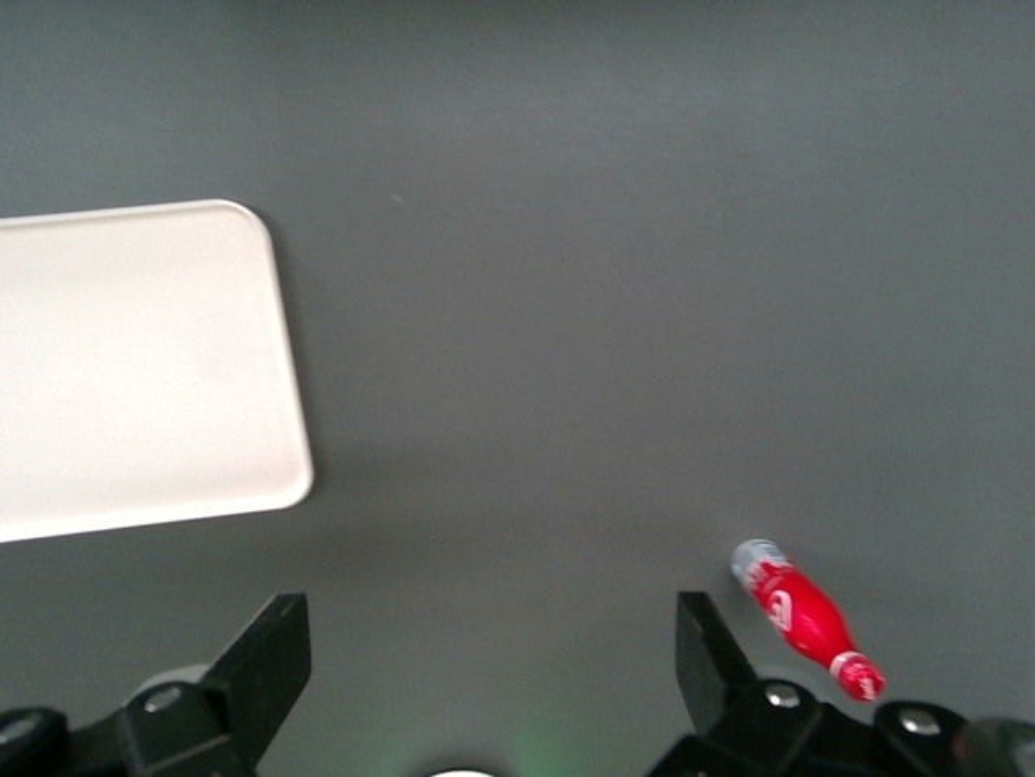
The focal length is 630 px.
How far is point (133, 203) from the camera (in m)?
0.50
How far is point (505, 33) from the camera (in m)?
0.50
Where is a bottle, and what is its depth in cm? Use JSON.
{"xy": [802, 614], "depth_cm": 50.5}
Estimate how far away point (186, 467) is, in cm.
55.2
